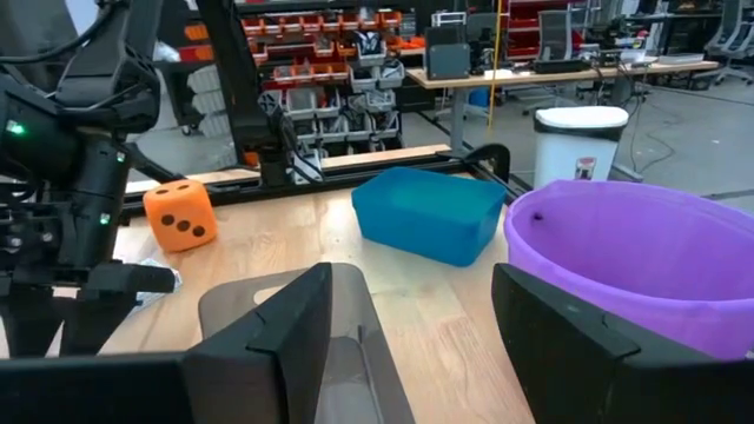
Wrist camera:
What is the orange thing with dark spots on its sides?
It looks like a large, soft-looking die.
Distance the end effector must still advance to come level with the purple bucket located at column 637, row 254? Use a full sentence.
Projected onto the approach axis, the distance from the fingertips to the purple bucket located at column 637, row 254 comes to 0.210 meters.
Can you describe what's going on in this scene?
A robot's workspace is set up on a light wooden table, with several colourful objects and containers resting on it and a black robotic arm at the left. Behind it is a workshop or lab with storage racks, desks and office chairs.
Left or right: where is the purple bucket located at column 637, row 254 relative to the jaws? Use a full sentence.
From the hand's current position, the purple bucket located at column 637, row 254 is to the right.
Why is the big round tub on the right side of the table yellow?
The big round tub on the right is actually purple, not yellow.
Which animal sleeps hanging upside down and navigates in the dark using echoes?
Many bats sleep hanging upside down and find their way using echolocation.
